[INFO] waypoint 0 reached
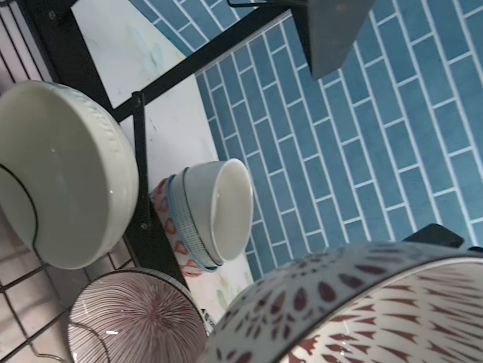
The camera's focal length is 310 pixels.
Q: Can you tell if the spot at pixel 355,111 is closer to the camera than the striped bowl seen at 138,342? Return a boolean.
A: false
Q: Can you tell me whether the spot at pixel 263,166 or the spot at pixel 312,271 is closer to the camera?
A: the spot at pixel 312,271
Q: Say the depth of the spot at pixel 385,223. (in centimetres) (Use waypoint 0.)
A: approx. 72.1 centimeters
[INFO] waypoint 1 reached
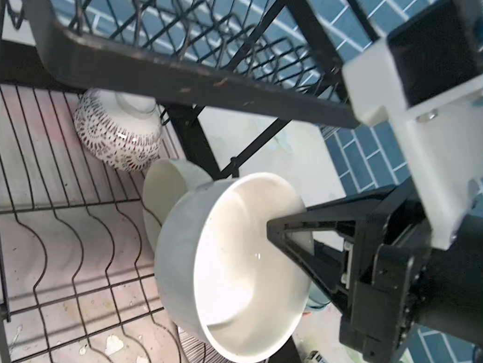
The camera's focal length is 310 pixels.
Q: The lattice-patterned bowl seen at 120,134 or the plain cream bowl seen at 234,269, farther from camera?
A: the lattice-patterned bowl
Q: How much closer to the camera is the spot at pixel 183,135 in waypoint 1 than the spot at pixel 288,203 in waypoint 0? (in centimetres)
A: 33.1 centimeters
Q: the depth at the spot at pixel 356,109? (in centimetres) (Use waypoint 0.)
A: approx. 76.5 centimeters
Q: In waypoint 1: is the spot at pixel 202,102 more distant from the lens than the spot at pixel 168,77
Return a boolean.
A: true
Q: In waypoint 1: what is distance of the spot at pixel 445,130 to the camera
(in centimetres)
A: approx. 15.7 centimeters
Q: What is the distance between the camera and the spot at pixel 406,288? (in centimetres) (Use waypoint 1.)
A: approx. 14.8 centimeters
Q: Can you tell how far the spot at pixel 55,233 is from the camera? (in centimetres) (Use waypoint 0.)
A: approx. 21.1 centimeters
